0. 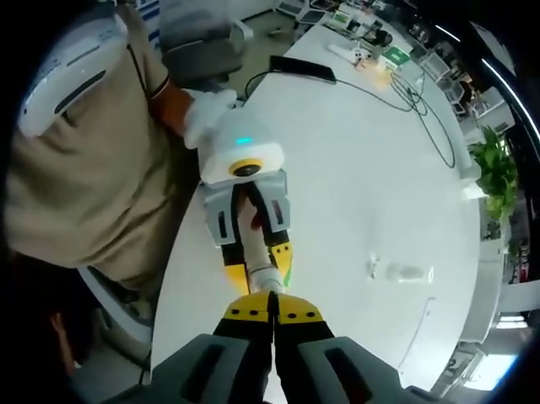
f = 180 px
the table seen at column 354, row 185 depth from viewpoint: 0.293 m
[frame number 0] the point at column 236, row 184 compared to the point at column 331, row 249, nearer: the point at column 236, row 184
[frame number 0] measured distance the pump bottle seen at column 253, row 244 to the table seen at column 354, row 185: 0.198 m
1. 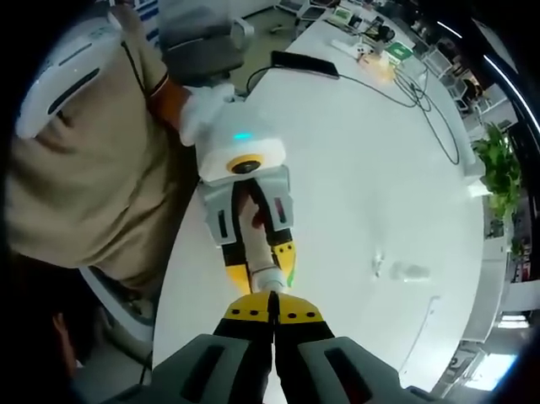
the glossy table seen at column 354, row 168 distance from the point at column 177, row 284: 0.326 m
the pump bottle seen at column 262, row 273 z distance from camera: 0.144 m
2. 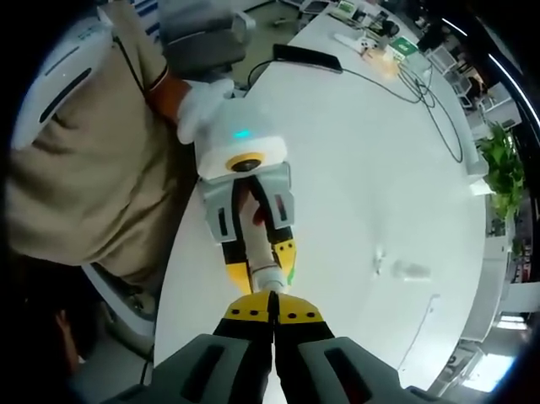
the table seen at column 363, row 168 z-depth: 0.280 m
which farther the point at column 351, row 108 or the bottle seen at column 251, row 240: the point at column 351, row 108
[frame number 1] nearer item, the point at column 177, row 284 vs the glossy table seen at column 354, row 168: the point at column 177, row 284
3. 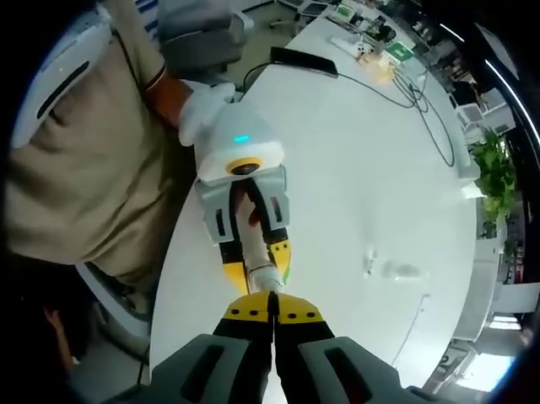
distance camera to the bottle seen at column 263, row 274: 0.144 m
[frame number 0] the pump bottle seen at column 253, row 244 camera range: 0.234 m
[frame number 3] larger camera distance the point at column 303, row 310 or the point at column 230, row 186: the point at column 230, row 186
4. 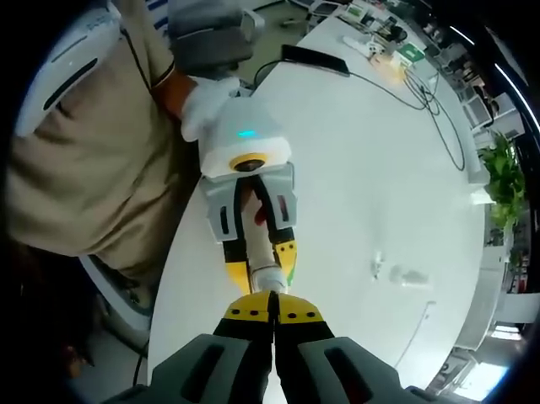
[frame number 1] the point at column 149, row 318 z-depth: 0.232 m
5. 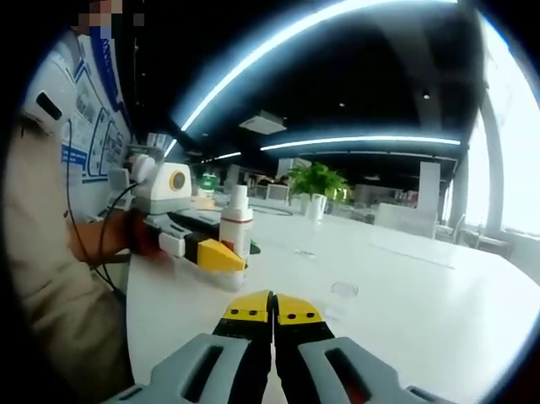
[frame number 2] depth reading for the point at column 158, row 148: 0.234 m
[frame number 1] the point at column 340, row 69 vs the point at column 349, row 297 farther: the point at column 340, row 69
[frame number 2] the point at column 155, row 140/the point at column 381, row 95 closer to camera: the point at column 155, row 140
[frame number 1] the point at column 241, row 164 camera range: 0.118 m
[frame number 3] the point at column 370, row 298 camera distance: 0.269 m
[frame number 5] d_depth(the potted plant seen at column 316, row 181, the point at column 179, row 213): 0.707 m
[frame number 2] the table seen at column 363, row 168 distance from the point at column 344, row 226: 0.110 m
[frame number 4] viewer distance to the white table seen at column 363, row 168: 0.280 m
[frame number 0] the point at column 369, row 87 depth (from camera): 0.389 m
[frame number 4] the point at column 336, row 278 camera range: 0.244 m
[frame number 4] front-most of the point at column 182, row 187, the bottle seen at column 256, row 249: the bottle seen at column 256, row 249
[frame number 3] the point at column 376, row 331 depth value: 0.264 m
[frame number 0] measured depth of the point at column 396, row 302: 0.271 m
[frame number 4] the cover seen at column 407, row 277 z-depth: 0.188 m
